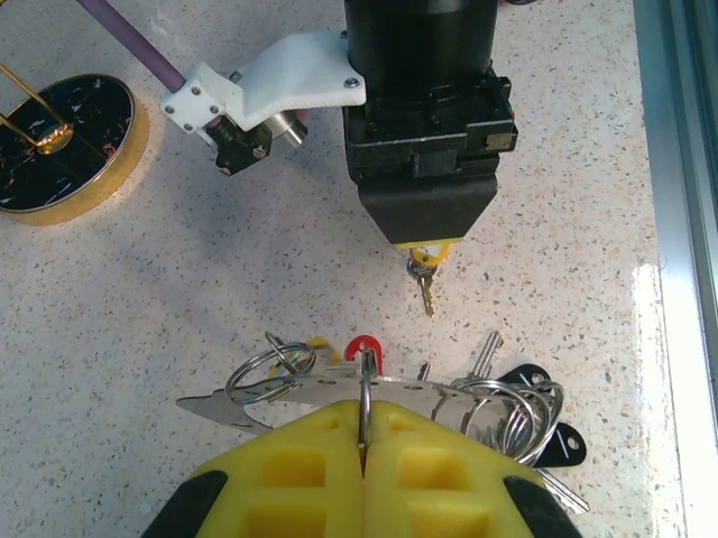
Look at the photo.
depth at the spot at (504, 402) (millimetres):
234
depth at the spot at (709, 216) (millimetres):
259
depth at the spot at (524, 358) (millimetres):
245
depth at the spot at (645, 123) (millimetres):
294
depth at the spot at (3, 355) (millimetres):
321
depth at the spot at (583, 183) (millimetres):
282
